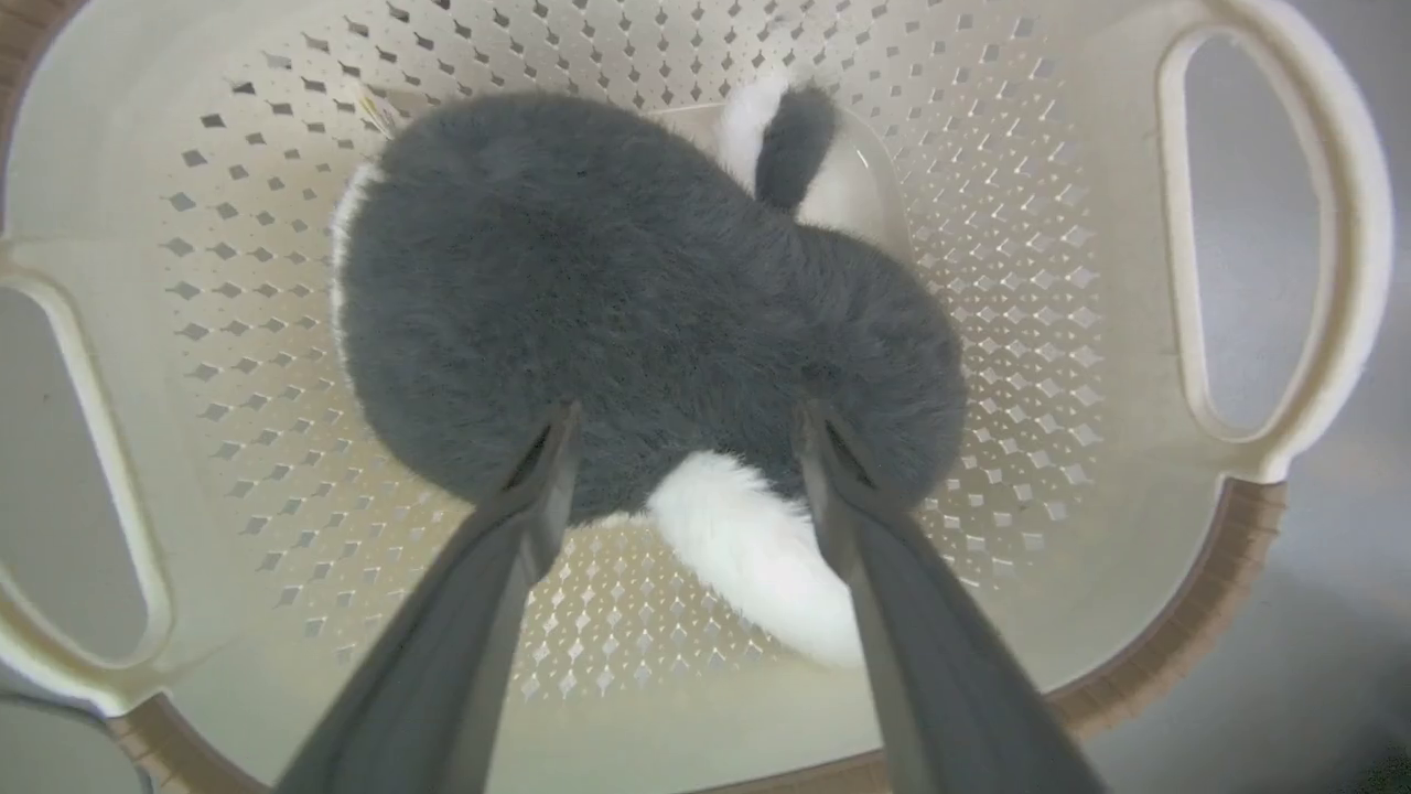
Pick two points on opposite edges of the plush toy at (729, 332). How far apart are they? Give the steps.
True size ≈ 20.8 cm
Edges: (364, 165), (961, 439)
Size in the image = √((961 - 364)² + (439 - 165)²) = 657 px
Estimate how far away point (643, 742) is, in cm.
15.0
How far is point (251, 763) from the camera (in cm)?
13.4
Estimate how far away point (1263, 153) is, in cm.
26.3
